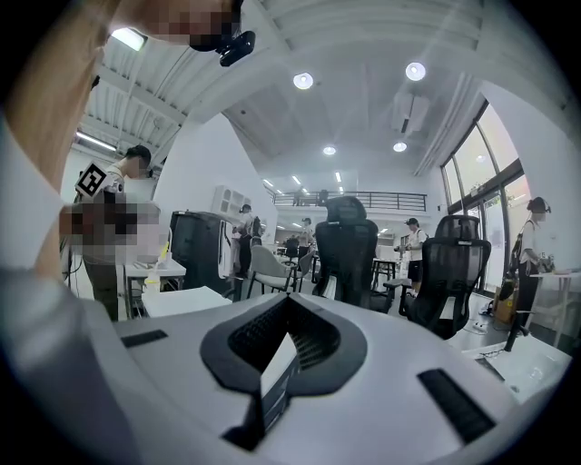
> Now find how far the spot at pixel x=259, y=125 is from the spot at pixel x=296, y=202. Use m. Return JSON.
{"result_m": 3.63}
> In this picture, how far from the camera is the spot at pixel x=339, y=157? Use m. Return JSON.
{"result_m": 5.33}
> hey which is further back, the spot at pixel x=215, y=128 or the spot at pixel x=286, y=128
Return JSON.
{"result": "spot at pixel x=286, y=128"}
